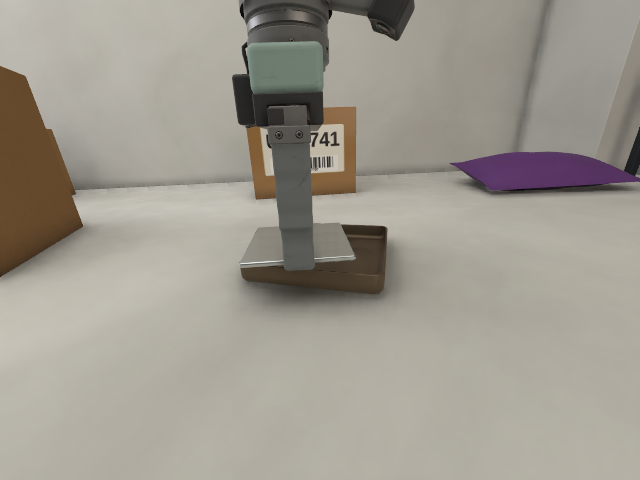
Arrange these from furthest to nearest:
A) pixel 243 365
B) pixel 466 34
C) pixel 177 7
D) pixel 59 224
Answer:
pixel 466 34, pixel 177 7, pixel 59 224, pixel 243 365

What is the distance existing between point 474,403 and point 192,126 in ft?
3.805

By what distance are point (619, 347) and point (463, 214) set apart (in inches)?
13.27

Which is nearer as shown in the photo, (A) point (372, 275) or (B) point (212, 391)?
(B) point (212, 391)

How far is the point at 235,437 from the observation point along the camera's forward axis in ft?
0.414

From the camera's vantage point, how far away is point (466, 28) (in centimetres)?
92.8

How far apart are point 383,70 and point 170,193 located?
2.922ft

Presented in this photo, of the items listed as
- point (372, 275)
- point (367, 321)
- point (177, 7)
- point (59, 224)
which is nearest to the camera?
point (367, 321)

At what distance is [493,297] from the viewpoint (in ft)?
0.743

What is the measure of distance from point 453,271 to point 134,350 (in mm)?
295

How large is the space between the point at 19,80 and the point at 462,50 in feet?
4.042

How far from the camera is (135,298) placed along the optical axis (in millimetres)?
250

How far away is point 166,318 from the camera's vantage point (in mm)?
218

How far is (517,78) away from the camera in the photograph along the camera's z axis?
3.260 ft

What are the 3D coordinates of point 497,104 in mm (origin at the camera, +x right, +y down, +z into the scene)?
(711, -543, 1022)

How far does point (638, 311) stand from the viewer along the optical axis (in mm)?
201

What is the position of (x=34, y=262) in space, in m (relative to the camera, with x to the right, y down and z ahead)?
(-0.388, 0.031, 0.347)

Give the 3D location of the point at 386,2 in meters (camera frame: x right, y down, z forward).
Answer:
(0.045, -0.161, 0.173)

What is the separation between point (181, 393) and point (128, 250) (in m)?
0.309

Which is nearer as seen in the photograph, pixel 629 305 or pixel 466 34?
pixel 629 305

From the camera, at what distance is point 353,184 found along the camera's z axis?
717mm

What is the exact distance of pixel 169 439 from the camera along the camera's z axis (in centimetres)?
12.7
